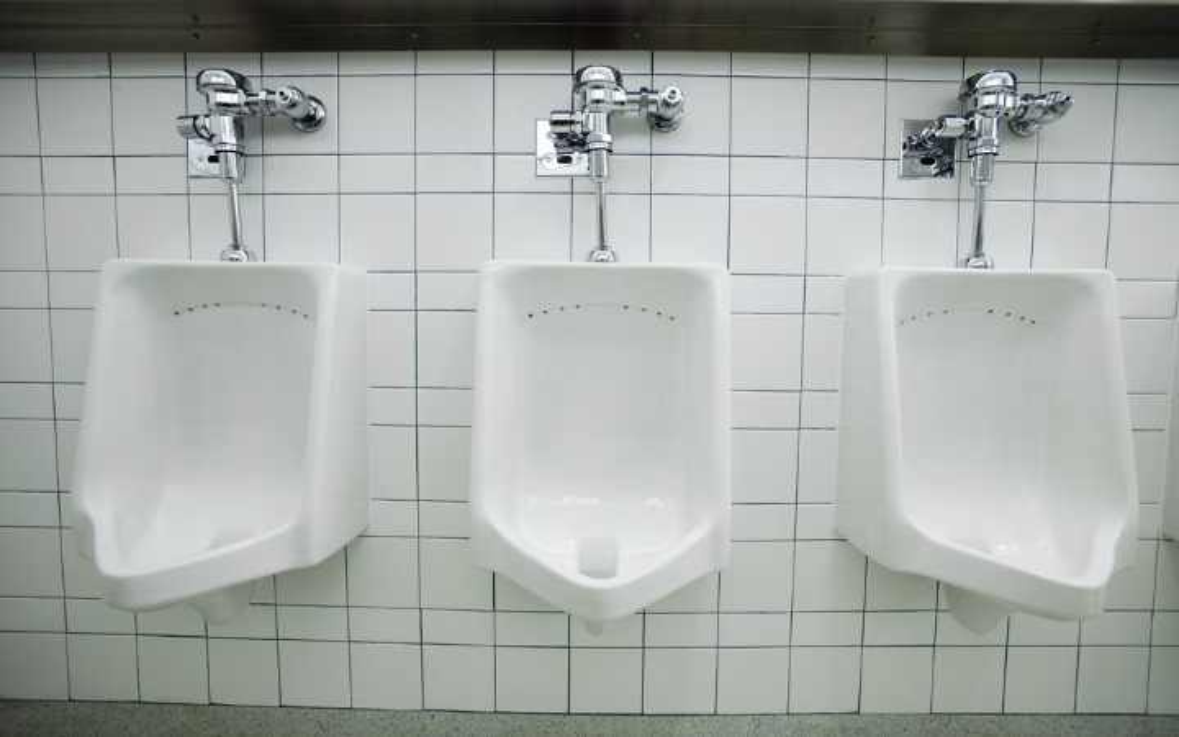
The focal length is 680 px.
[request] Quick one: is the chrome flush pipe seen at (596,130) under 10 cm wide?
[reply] no
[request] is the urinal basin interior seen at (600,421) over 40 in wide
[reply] no
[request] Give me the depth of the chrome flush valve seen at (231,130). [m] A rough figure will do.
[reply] 1.25
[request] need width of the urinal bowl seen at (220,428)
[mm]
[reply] 546
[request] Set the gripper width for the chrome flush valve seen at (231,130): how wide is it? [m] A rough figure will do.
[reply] 0.25
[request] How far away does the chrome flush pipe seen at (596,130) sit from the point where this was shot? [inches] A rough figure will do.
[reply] 48
